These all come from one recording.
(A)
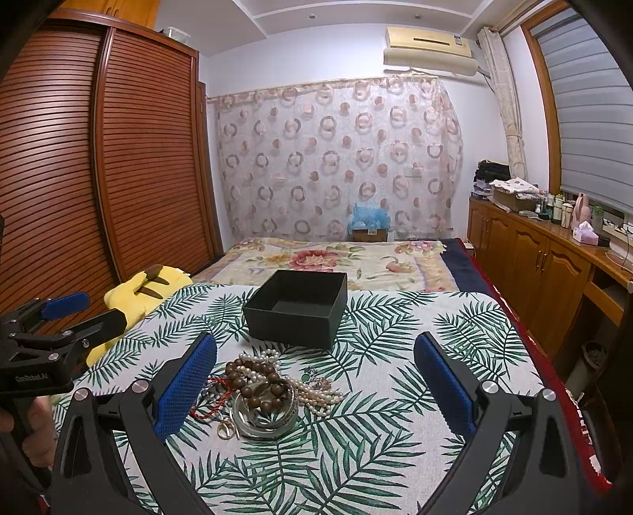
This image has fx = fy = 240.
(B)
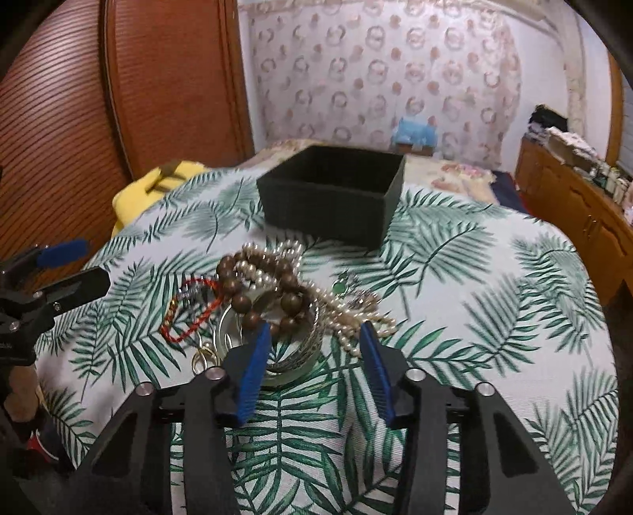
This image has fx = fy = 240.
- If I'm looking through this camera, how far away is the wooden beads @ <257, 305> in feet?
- 0.5 ft
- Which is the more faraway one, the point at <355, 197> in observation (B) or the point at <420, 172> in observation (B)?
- The point at <420, 172> in observation (B)
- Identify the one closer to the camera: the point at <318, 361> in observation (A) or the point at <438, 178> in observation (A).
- The point at <318, 361> in observation (A)
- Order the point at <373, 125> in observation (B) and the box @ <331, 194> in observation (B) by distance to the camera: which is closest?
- The box @ <331, 194> in observation (B)
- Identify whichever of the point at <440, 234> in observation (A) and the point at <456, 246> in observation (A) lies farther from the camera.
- The point at <440, 234> in observation (A)
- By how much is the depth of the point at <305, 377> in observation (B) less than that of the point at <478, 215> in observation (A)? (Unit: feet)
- 5.3 ft
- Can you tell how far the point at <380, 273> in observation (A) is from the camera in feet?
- 3.8 ft
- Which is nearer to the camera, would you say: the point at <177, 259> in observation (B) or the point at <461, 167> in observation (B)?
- The point at <177, 259> in observation (B)
